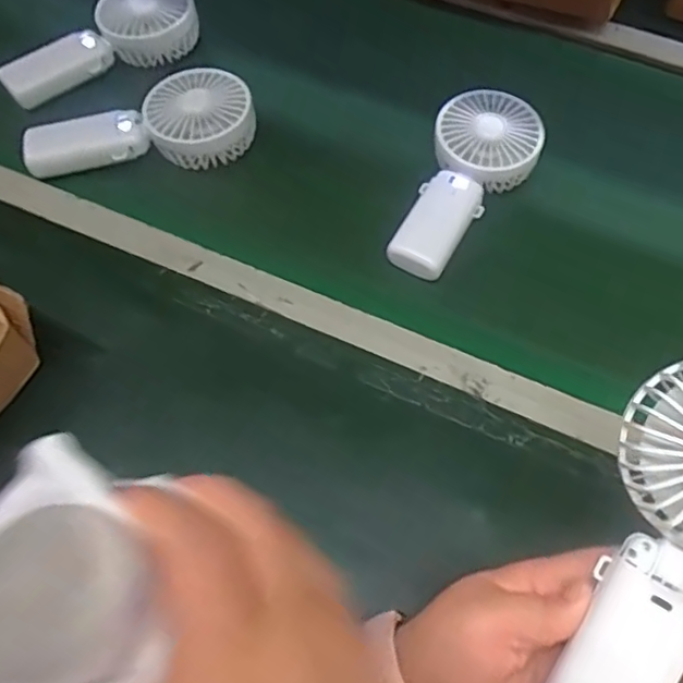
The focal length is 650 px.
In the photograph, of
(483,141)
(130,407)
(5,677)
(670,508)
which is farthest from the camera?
(483,141)

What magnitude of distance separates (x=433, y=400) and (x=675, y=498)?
18.8cm

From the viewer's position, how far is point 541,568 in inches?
12.32

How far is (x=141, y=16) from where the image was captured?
1.975ft

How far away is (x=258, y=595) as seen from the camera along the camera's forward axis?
19.0 centimetres

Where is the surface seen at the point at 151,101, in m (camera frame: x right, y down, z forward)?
(-0.158, -0.202, 0.547)

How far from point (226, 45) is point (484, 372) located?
46.2 cm

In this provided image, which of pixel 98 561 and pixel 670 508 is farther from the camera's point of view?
pixel 670 508

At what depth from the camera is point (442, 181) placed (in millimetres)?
507

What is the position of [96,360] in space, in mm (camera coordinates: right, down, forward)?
(-167, 12, 460)

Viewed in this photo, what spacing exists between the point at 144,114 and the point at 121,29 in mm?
123

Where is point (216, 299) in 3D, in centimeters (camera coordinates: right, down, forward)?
(-9.3, -3.2, 49.1)

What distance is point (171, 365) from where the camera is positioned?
1.381ft

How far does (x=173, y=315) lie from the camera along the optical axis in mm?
434

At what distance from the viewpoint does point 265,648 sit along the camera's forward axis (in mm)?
180

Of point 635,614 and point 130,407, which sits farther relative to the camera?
point 130,407

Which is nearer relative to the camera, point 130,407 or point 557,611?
point 557,611

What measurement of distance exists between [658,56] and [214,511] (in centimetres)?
65.3

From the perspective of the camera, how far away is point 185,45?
617mm

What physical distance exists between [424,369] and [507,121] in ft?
0.750

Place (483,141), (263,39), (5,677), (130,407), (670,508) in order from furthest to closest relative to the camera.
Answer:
(263,39) > (483,141) > (130,407) > (670,508) > (5,677)

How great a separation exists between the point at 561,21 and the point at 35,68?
0.508 metres

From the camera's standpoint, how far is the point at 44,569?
178mm
